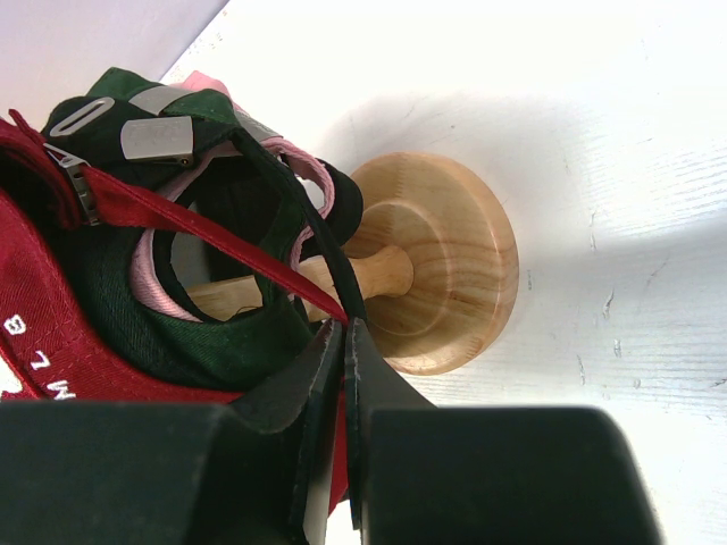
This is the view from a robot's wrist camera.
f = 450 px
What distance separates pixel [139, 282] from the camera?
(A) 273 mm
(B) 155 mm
B

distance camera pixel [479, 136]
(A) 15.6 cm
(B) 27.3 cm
B

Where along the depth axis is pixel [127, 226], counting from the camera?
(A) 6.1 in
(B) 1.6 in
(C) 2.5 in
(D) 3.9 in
A

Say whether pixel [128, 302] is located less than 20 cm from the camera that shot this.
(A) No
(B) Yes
B

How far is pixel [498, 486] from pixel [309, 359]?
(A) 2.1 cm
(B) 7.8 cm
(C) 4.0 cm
B

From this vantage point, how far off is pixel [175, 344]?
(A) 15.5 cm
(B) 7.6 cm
A

